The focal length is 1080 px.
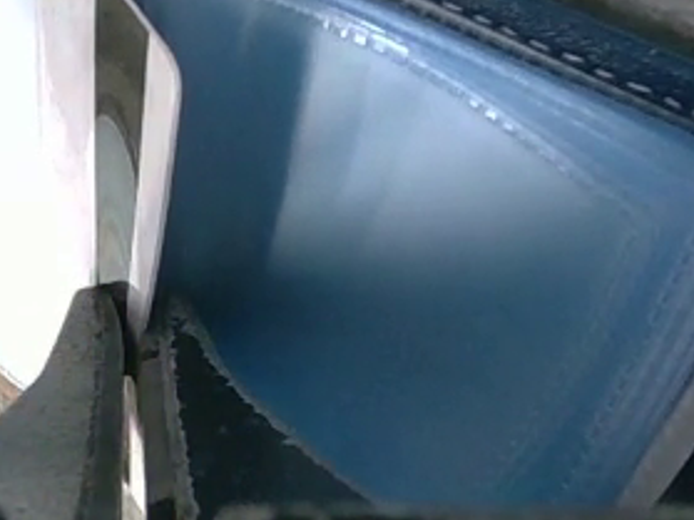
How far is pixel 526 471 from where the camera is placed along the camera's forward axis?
12.0 centimetres

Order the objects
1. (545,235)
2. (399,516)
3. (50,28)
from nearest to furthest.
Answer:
(399,516) → (545,235) → (50,28)

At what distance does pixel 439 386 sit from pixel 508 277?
1.7cm

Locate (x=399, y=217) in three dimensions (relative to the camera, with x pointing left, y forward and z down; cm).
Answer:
(-0.5, 11.4, -0.5)

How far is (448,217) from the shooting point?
0.11m

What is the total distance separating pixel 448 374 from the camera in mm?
119

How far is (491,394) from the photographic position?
0.12 m

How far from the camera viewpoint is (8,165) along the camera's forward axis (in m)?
0.15

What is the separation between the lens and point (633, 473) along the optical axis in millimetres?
113

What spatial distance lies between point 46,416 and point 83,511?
2.3 cm

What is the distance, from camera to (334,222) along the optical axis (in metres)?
0.12

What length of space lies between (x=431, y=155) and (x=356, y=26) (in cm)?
1.5

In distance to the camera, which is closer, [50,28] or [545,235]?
[545,235]

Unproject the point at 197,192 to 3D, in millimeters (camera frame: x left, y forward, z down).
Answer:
(18, 128, -8)

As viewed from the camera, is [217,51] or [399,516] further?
[217,51]

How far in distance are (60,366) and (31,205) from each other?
0.06m

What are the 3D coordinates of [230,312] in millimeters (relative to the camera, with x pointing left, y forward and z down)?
(15, 133, 6)

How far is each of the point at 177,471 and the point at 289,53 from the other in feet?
0.16

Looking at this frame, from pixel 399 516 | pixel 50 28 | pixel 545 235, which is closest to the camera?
pixel 399 516

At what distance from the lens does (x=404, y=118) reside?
109 millimetres

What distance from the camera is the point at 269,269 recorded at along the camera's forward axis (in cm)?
12.7

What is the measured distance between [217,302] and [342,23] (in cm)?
4.1
